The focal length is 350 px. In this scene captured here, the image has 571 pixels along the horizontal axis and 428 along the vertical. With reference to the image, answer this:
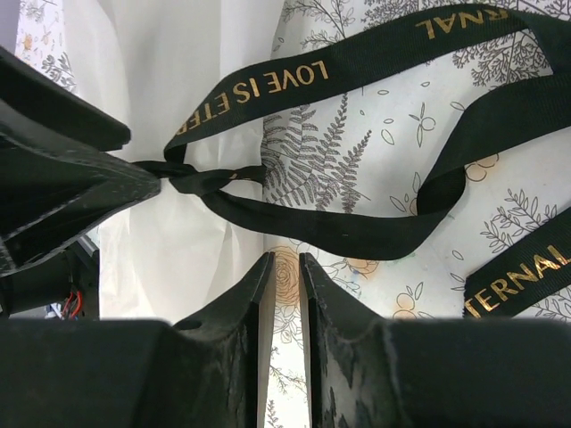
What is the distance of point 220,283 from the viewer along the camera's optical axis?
0.201 metres

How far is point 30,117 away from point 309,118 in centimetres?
14.2

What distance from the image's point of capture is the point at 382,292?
0.631 feet

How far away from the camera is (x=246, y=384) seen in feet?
0.206

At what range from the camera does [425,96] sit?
0.562 feet

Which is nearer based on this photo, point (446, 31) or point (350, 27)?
point (446, 31)

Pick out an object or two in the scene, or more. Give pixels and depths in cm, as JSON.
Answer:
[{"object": "black ribbon", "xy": [267, 85], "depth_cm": 16.4}]

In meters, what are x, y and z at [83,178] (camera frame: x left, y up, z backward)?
(0.093, 0.018, -0.157)

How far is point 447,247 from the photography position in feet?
0.563

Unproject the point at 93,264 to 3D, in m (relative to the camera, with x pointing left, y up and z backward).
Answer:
(0.201, -0.048, -0.356)

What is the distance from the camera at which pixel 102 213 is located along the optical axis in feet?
0.574

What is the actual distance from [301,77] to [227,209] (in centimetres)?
7.5

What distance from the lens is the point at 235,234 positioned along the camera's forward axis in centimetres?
19.3

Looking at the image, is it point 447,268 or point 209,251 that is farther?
point 209,251

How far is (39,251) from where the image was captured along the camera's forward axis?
0.509ft

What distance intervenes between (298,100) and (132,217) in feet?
0.401

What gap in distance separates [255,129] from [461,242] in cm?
11.8

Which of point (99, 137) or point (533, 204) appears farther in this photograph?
point (99, 137)
